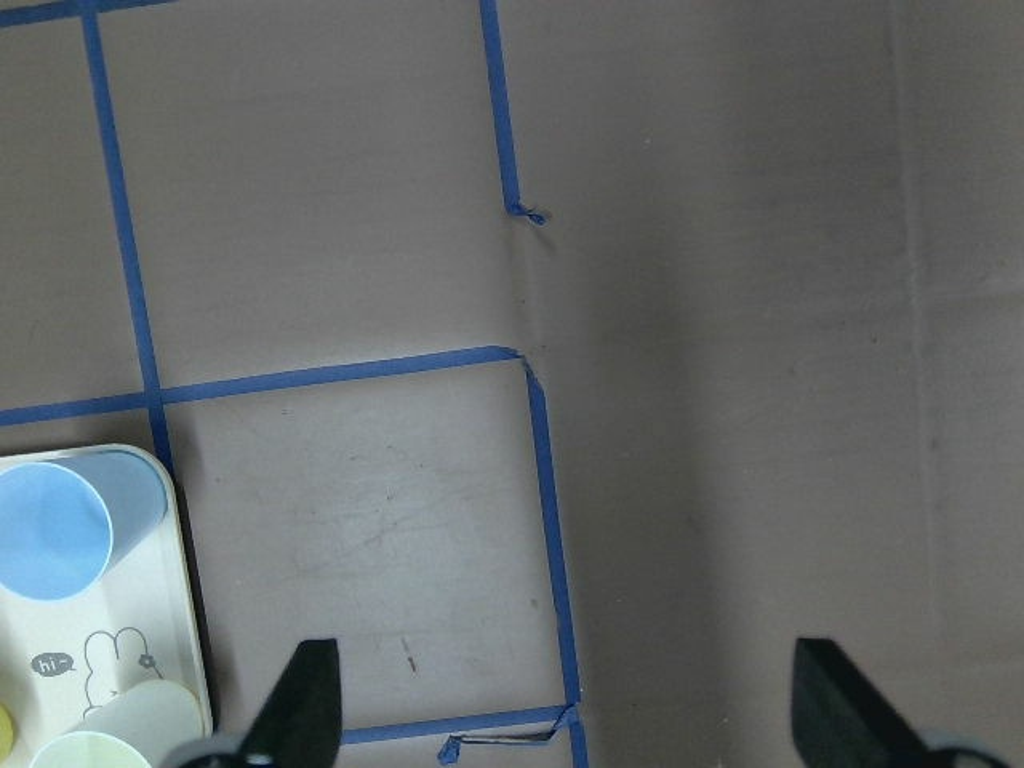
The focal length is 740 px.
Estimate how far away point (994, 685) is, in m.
0.483
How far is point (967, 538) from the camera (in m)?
0.473
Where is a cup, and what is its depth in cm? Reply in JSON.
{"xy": [76, 512], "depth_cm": 46.4}
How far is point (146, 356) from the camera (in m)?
0.467
